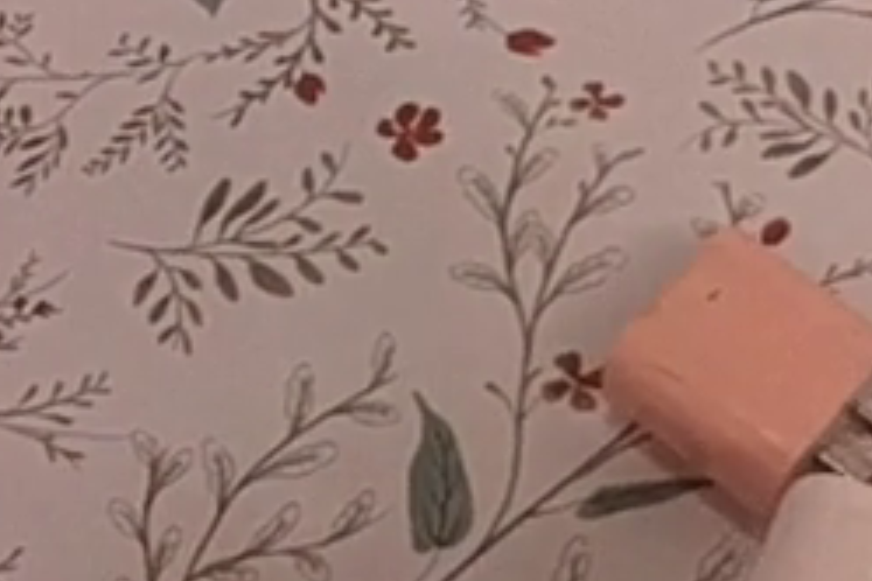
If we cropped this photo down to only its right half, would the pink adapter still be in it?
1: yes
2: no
1

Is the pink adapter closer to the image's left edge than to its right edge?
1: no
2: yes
1

